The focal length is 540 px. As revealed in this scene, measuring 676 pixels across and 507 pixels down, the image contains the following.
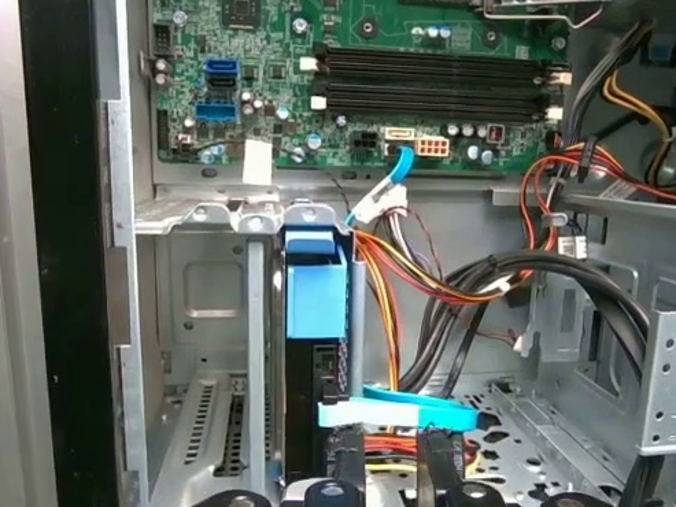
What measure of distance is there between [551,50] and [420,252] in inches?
5.88

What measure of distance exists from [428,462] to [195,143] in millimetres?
236

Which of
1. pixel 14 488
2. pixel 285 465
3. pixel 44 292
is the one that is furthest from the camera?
pixel 14 488

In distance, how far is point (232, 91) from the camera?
0.31 m

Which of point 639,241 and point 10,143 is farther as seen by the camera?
point 10,143

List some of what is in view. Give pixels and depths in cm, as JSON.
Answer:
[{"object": "disk", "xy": [316, 333], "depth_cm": 19.4}]

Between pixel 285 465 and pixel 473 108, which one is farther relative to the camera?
pixel 473 108

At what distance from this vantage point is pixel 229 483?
23.2 centimetres

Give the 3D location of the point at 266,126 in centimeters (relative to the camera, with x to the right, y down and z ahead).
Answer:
(-4.1, -7.3, 31.6)

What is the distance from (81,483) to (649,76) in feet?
1.27

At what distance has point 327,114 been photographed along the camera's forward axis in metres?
0.32

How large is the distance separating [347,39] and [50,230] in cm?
21.2

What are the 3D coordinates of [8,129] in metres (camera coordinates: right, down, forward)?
(-0.189, -0.071, 0.314)

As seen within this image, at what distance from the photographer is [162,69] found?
297 mm

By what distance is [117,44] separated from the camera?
16.0 cm

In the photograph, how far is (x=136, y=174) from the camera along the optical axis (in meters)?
0.28

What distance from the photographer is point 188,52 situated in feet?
0.99

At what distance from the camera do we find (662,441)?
21.5 centimetres
